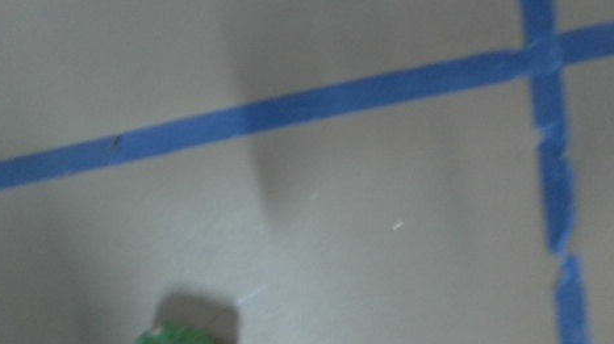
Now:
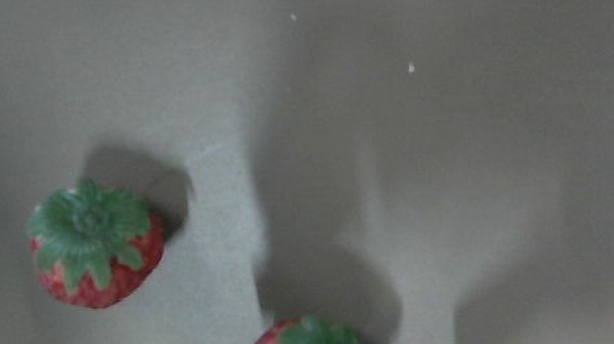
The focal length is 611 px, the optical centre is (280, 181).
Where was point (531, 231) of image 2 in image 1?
[493, 332]
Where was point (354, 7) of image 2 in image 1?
[354, 187]
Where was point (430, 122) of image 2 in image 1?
[414, 261]
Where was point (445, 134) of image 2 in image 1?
[425, 268]
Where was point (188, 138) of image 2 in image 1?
[239, 284]
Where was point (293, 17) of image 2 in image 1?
[313, 196]
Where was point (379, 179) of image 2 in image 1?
[382, 303]
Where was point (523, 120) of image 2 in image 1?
[477, 255]
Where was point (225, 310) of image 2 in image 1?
out of view
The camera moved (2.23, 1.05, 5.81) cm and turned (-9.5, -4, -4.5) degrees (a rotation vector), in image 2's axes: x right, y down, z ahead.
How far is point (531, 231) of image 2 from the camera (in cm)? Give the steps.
Match in image 1: (493, 332)
Lens distortion: small
Corrected for the turn = (493, 332) rotated by (9.5, 4, 4.5) degrees = (526, 248)
Parallax in y = 248 - 231 = 17 px
Pixels from centre = 248 - 181 = 67 px
Depth = (focal length * move down - pixels from centre * move ahead) / parallax = (611 * 1.05 - 67 * 5.81) / 17 = (641.55 - 389.27) / 17 = 252.28 / 17 = 14.8 cm
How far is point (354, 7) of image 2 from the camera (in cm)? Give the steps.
Match in image 1: (354, 187)
Lens distortion: small
Corrected for the turn = (354, 187) rotated by (9.5, 4, 4.5) degrees = (402, 92)
Parallax in y = 92 - 7 = 85 px
Pixels from centre = 92 - 181 = -89 px
Depth = (focal length * move down - pixels from centre * move ahead) / parallax = (611 * 1.05 - (-89) * 5.81) / 85 = (641.55 - (-517.09)) / 85 = 1158.64 / 85 = 13.6 cm
